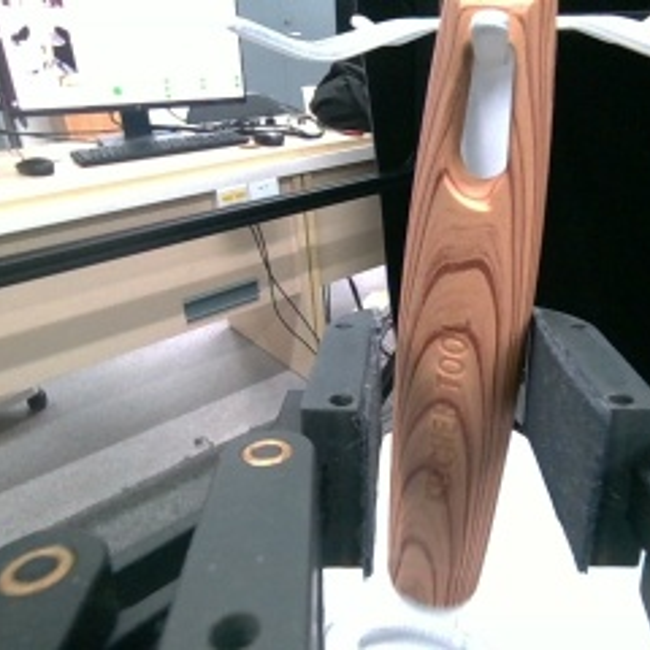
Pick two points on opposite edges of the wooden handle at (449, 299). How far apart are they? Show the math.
True size ≈ 2.2 cm
Edges: (402, 294), (531, 308)
Size in pixels = √((531 − 402)² + (308 − 294)²) = 130 px
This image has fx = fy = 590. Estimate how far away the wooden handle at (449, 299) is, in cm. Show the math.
Depth = focal length × true size ÷ size in pixels = 590 × 2.2 ÷ 130 = 10.0 cm
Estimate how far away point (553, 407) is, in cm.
9.0
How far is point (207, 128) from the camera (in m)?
1.64
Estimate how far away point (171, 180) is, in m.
1.29
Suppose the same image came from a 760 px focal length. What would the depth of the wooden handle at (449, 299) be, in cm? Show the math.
Depth = focal length × true size ÷ size in pixels = 760 × 2.2 ÷ 130 = 12.9 cm
